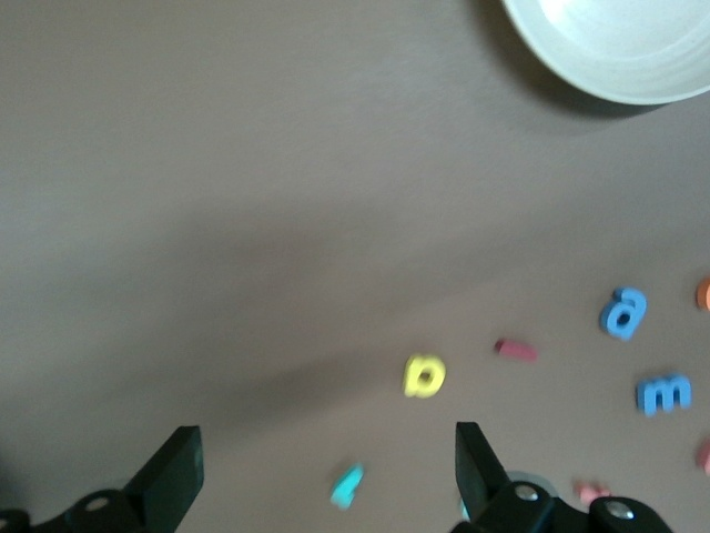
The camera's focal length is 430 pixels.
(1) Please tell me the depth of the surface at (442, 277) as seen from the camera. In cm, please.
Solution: 28.5
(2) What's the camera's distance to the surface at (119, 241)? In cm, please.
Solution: 25.8
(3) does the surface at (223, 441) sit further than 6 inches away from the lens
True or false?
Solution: true
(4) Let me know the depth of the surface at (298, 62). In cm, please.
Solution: 24.6
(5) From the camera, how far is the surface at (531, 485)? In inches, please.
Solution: 4.2
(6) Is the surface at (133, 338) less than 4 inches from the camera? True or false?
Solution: false
